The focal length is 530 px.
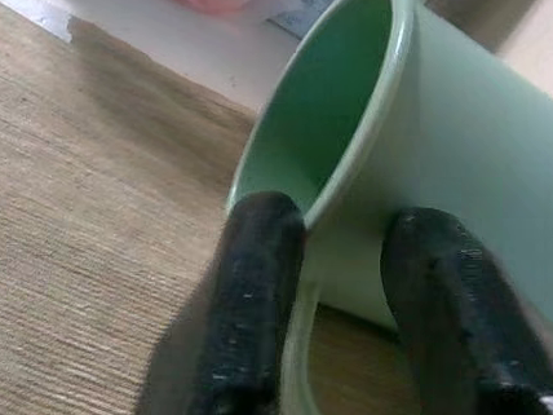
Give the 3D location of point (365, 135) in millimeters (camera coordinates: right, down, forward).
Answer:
(16, -14, 97)

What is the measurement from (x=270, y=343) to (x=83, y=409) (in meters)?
0.054

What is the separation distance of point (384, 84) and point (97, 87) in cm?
11.4

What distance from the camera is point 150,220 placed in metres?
0.143

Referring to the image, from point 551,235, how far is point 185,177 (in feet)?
0.340

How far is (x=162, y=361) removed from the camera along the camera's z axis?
0.073 metres

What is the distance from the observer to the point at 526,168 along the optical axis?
11.0cm

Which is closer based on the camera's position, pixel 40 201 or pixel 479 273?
pixel 479 273

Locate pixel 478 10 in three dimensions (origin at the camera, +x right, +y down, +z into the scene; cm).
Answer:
(12.0, -11.7, 30.4)

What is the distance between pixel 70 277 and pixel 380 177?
0.071m

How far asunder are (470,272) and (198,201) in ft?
0.329

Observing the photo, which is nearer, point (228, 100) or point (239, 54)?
point (228, 100)

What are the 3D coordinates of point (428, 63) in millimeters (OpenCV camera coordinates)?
(30, -29, 102)

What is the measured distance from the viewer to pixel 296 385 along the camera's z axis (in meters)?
0.111

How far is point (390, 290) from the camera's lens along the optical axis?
0.101 m

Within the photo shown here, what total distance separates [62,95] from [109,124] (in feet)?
0.055

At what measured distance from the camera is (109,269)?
125 millimetres

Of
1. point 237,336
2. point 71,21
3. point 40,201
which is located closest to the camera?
point 237,336

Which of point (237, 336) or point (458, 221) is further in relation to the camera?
point (458, 221)

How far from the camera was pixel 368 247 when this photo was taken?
11.0cm

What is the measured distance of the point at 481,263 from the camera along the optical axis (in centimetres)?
7.7

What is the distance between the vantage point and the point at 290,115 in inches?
6.99

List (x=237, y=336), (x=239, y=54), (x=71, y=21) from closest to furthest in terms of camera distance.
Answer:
(x=237, y=336)
(x=71, y=21)
(x=239, y=54)
